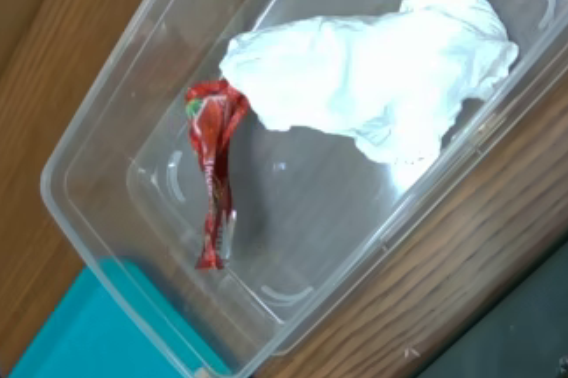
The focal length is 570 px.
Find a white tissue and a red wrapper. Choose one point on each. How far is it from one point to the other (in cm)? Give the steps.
White tissue: at (367, 79), depth ~ 33.7 cm
Red wrapper: at (218, 107), depth ~ 39.6 cm
Difference in the image plane ~ 9.4 cm
Depth difference = 39.6 - 33.7 = 5.9 cm
Distance = sqrt(difference in the image plane**2 + depth difference**2) = sqrt(9.4**2 + 5.9**2) = 11.1 cm
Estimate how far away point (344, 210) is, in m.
0.386
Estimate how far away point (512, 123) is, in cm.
33.8
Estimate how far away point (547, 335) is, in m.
0.331
